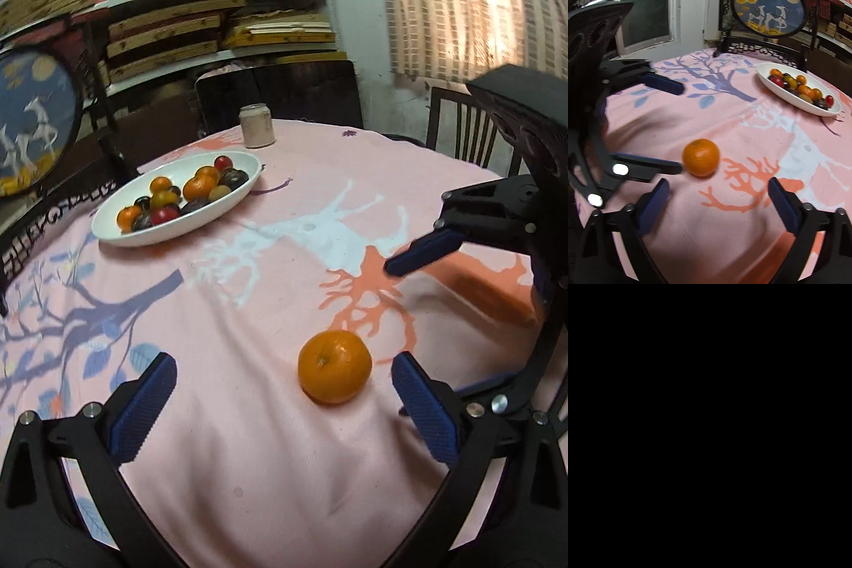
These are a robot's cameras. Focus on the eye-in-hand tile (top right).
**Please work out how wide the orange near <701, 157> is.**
about 4.0 cm

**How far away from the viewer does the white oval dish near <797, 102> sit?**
about 21.9 cm

